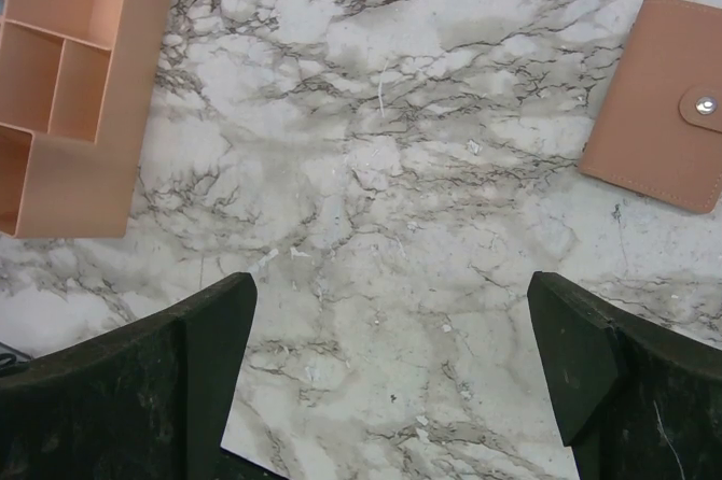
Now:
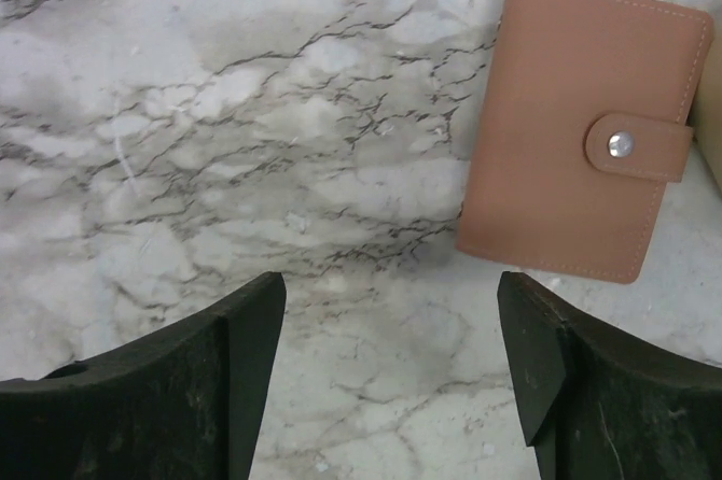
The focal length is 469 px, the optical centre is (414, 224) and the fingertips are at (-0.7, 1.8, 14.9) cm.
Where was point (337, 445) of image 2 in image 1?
[461, 313]
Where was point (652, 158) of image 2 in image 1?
out of view
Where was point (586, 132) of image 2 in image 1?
[681, 96]
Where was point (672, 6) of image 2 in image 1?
out of view
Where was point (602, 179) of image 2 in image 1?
[691, 130]
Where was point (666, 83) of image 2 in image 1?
out of view
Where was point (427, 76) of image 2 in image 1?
[578, 63]
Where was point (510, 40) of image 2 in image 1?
[636, 37]
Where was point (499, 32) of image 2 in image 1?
[631, 34]
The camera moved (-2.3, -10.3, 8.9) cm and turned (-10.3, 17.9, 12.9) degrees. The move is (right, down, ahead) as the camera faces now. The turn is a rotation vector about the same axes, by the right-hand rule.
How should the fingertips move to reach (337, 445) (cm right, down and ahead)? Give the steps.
Same point in image 1: (461, 313)
Lens distortion: small
With the camera's turn undone = (461, 313) rotated by (10.3, -17.9, -12.9) degrees = (323, 232)
Parallax in y = 232 - 445 = -213 px
Pixels from centre = 232 - 224 = 8 px
Depth = (focal length * move down - pixels from centre * move ahead) / parallax = (469 * (-10.3) - 8 * 8.9) / (-213) = (-4830.7 - 71.2) / (-213) = -4901.9 / (-213) = 23.0 cm
Right of the camera = (x - centre x) * depth / focal length = (337 - 414) * 23.0 / 469 = -3.8 cm
Down from the camera = (y - centre y) * depth / focal length = (445 - 224) * 23.0 / 469 = 10.8 cm
Offset = (right, down, depth) - fingertips = (-3.8, 10.8, 23.0) - (-0.7, 1.8, 14.9) = (-3.1, 9.0, 8.1) cm
Between the fingers? no
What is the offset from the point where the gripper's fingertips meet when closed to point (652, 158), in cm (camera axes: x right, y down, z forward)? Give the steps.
Same point in image 1: out of view, so can't triangulate
Estimated depth ≈ 17.1 cm
Right of the camera = (x - centre x) * depth / focal length = (652 - 414) * 17.1 / 469 = 8.7 cm
Down from the camera = (y - centre y) * depth / focal length = (158 - 224) * 17.1 / 469 = -2.4 cm
Offset = (right, down, depth) - fingertips = (8.7, -2.4, 17.1) - (-0.7, 1.8, 14.9) = (9.4, -4.2, 2.2) cm
Between the fingers? no
